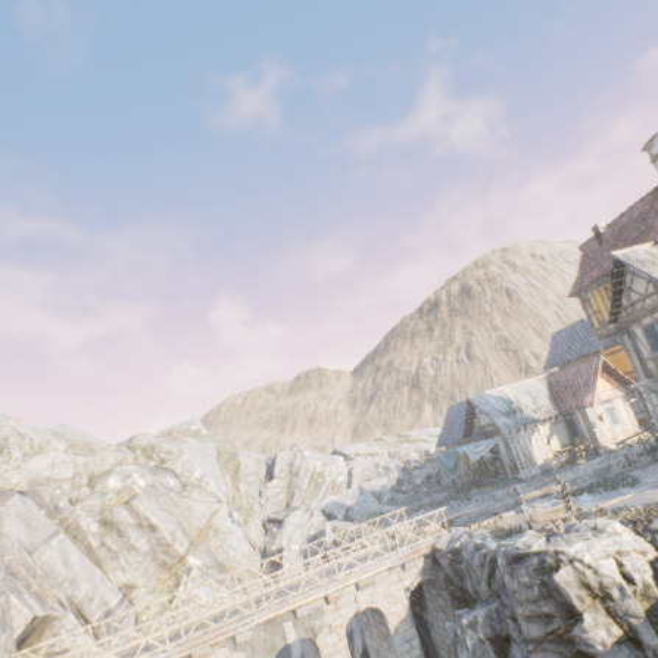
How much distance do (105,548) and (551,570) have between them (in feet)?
91.1

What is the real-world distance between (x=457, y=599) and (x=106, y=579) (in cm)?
2096

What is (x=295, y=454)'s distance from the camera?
4382 centimetres

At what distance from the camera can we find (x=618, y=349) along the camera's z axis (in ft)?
111

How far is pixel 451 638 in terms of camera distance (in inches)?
788

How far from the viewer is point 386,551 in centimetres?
2155

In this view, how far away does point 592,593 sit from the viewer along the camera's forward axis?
12784 millimetres

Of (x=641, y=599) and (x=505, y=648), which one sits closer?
(x=641, y=599)

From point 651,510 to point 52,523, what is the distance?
99.9 feet

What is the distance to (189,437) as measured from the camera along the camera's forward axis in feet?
137

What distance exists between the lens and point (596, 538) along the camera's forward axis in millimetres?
13393

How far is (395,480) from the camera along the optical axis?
141 ft

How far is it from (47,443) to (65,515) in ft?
17.9

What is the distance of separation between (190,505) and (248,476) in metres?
7.58

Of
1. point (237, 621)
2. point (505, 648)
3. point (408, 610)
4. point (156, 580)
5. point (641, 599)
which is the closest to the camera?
point (641, 599)

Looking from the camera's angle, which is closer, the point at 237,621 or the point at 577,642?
the point at 577,642

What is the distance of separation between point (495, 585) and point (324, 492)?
81.1ft

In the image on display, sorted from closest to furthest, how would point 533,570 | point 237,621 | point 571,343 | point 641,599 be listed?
1. point 641,599
2. point 533,570
3. point 237,621
4. point 571,343

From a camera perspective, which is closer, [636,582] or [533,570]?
[636,582]

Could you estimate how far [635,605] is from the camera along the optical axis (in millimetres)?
12063

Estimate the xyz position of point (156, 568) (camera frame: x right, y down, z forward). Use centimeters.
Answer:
(-1125, 1594, 3081)

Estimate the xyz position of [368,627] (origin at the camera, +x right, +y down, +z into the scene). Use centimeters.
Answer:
(191, 1410, 2126)

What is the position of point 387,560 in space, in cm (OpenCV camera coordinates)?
(256, 996, 1950)
